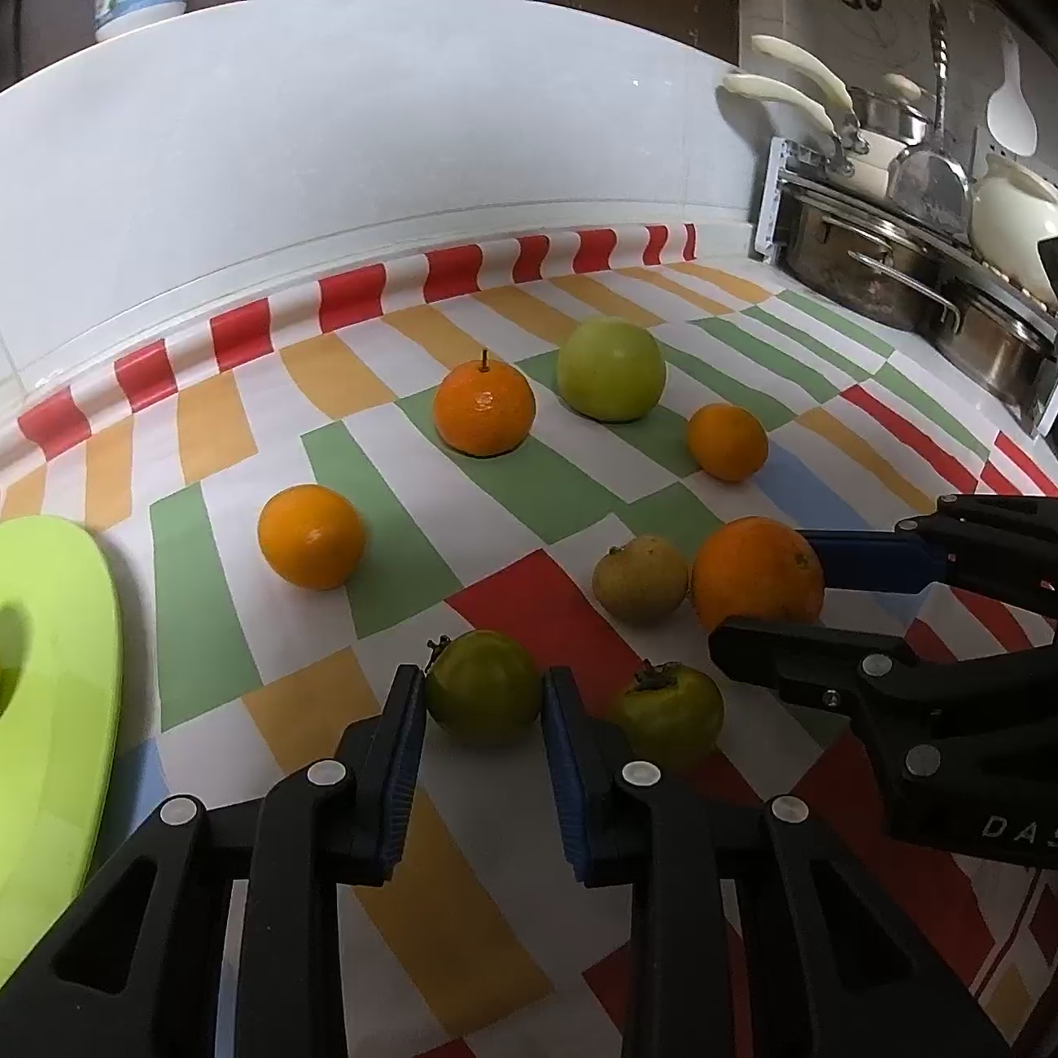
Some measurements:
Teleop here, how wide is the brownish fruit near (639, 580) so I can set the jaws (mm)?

That'd be about 27 mm.

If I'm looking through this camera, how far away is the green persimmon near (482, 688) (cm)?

Estimated at 10.9 cm.

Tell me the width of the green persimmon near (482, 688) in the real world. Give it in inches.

1.0 in or so.

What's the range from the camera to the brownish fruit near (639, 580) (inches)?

About 5.2 in from the camera.

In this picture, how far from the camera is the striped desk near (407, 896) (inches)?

The depth is 3.8 in.

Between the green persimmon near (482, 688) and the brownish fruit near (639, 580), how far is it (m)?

Just about 0.054 m.

